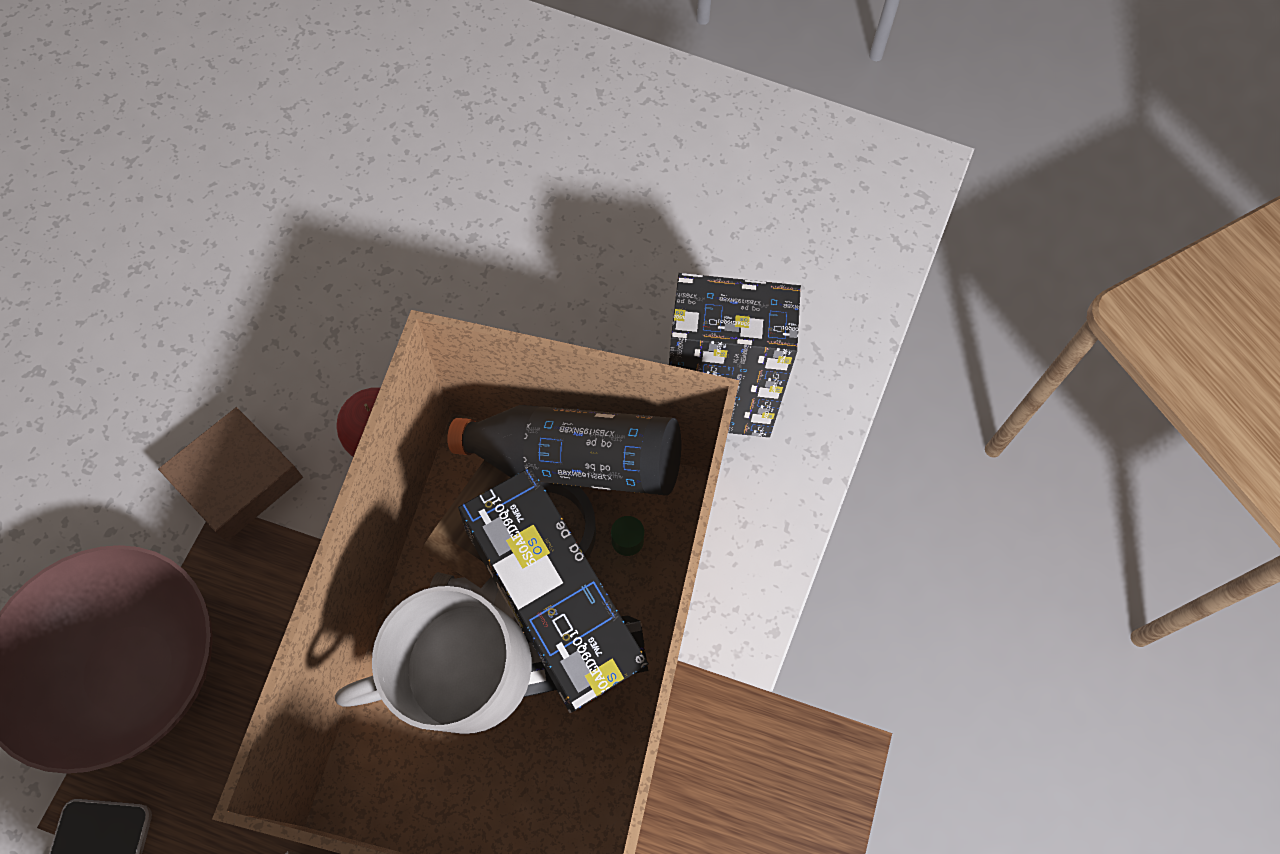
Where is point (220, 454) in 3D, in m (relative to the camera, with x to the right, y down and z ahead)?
(-0.368, 0.024, 0.879)

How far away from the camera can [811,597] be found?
1.638 metres

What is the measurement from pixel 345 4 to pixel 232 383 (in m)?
0.491

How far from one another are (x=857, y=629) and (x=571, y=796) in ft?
3.030

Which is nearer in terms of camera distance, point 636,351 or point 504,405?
point 504,405

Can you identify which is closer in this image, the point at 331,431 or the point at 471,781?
the point at 471,781

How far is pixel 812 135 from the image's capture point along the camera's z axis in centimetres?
107.6

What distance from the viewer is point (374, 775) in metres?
0.793

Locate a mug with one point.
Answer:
(446, 663)

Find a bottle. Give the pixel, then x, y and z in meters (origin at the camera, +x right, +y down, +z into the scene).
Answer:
(576, 447), at (-0.049, 0.016, 0.767)

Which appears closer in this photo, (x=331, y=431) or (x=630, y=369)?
(x=630, y=369)

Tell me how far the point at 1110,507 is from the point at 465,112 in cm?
126.7

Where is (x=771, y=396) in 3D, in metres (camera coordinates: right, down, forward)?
(0.111, -0.026, 0.850)

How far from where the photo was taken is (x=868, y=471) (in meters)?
1.734

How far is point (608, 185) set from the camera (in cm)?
104.4

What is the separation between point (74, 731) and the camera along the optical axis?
0.793m

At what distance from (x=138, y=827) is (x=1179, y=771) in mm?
1445

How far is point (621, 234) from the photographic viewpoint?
1.018 metres

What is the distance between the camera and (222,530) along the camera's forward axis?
857 mm
